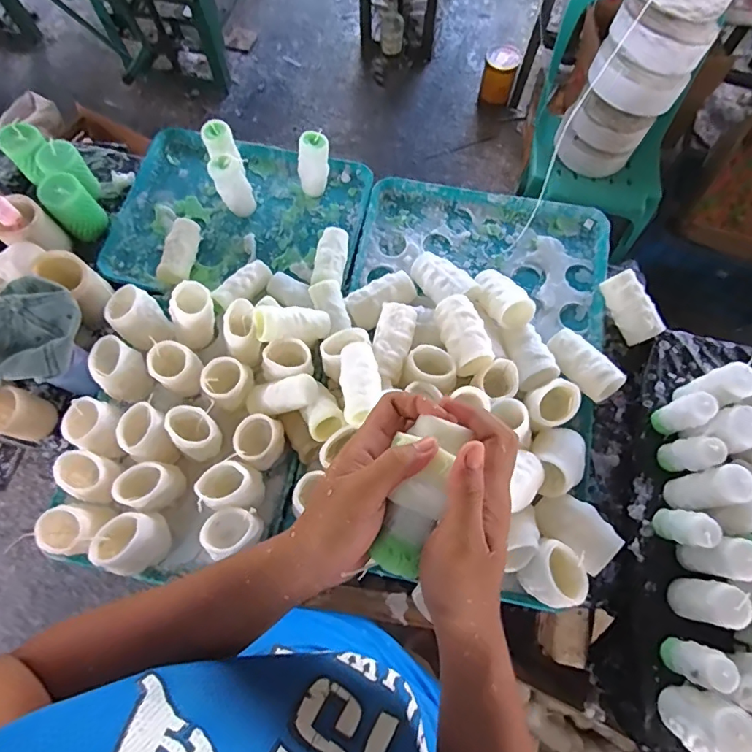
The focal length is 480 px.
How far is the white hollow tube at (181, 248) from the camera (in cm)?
85.9
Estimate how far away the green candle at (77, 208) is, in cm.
85.5
